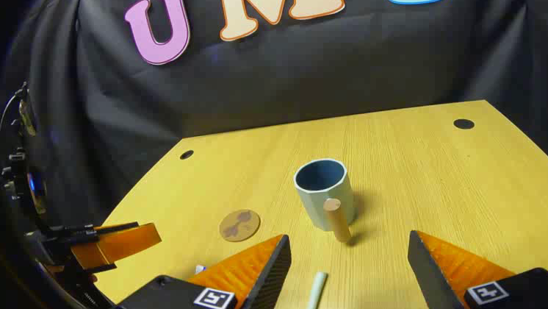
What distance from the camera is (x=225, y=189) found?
52.0 centimetres

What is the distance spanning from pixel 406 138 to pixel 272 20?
50.3 centimetres

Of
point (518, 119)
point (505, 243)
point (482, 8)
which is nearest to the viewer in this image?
point (505, 243)

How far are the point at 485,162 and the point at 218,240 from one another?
50.7 cm

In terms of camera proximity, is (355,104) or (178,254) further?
(355,104)

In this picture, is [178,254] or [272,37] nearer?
[178,254]

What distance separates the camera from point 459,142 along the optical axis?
0.373 meters

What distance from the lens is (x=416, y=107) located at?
0.565 metres

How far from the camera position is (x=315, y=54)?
588 mm

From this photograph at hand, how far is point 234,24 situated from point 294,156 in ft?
1.508

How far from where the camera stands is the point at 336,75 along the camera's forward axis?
60.7cm

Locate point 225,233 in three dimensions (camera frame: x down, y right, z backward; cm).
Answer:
(15.5, -9.3, -39.3)

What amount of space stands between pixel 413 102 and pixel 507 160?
0.369 meters

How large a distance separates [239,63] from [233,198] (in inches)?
17.39

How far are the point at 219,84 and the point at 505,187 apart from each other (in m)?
0.795

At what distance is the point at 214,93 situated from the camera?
0.744 meters

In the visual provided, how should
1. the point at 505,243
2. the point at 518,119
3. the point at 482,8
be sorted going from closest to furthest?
the point at 505,243 < the point at 482,8 < the point at 518,119

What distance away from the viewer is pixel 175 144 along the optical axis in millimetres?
895

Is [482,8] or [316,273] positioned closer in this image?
[316,273]

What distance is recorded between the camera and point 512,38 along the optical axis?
1.103ft

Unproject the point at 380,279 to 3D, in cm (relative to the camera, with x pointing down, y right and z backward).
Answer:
(17.4, 11.2, -22.6)

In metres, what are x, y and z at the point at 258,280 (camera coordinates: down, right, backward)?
(0.068, -0.012, -0.099)

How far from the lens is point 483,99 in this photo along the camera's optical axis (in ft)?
1.594
